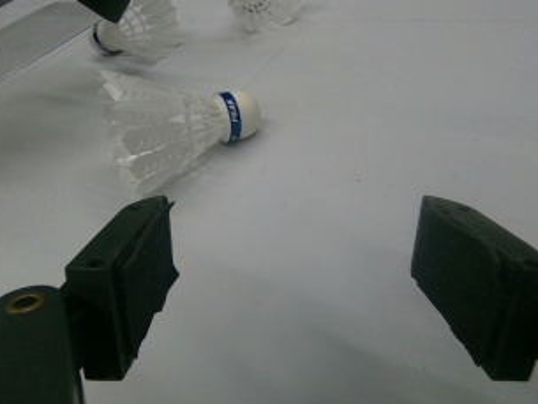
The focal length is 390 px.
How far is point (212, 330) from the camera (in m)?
0.14
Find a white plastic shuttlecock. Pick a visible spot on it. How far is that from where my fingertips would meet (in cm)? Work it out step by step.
Where the fingertips would meet: pixel (292, 233), depth ≈ 11.2 cm
White plastic shuttlecock: pixel (141, 37), depth ≈ 33.4 cm
Ahead = object depth - fingertip depth = 33.4 - 11.2 = 22.2 cm
Right of the fingertips ≈ -11.4 cm
Down from the fingertips ≈ -15.8 cm
Straight-line distance = √(ahead² + right² + down²) = √(22.2² + (-11.4)² + (-15.8)²) = 29.5 cm
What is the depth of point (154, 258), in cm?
8.4
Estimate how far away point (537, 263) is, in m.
0.07
